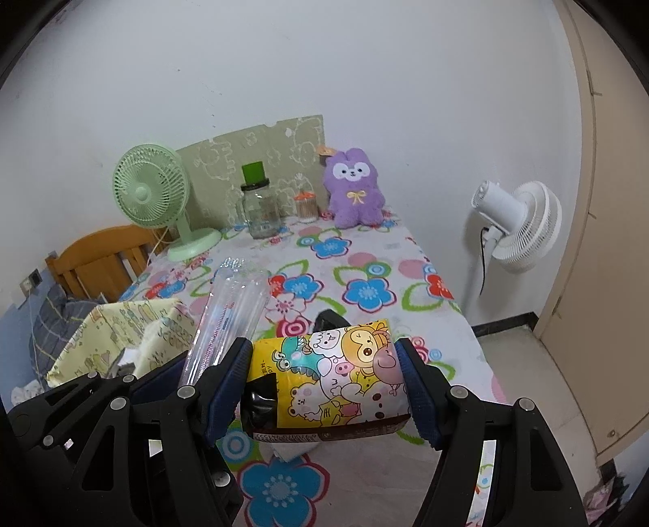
Input: What's the depth of the spot at <317, 102> in this frame?
(A) 35 centimeters
(B) 85 centimeters
(C) 54 centimeters
Output: C
Input: How far from the camera would you say the spot at <326, 198> is?
(A) 70 centimeters
(B) 111 centimeters
(C) 176 centimeters
Output: A
Input: distance camera the spot at <396, 88>
(A) 181 centimeters
(B) 51 centimeters
(C) 97 centimeters
Output: B
Input: Compared to the spot at <200, 426>, how much farther from the lens is the spot at <450, 82>?
(A) 74 centimeters
(B) 42 centimeters
(C) 129 centimeters
Output: B
Input: Is the spot at <357, 110> less than 90 centimeters out from the lens?
(A) Yes
(B) No
Output: A
Input: Estimate the distance from the camera to the spot at <521, 206>.
(A) 51 centimeters
(B) 25 centimeters
Output: A
